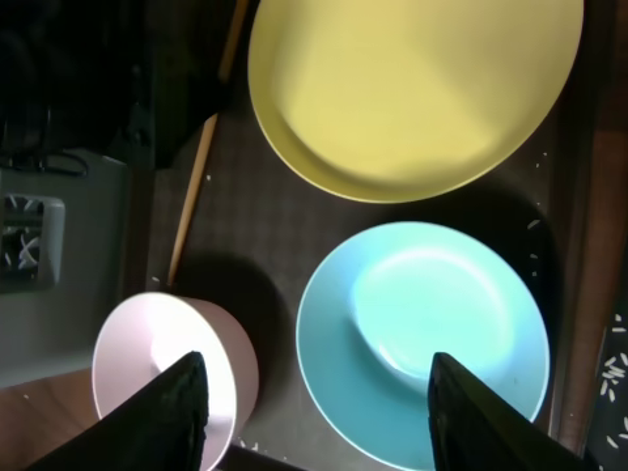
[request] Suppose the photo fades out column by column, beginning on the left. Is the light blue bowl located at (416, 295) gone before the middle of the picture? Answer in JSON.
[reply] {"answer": "no"}
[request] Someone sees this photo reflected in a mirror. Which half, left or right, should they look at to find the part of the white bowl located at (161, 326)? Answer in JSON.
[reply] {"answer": "right"}
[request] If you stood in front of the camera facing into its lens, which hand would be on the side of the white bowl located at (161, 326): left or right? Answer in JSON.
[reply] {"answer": "right"}
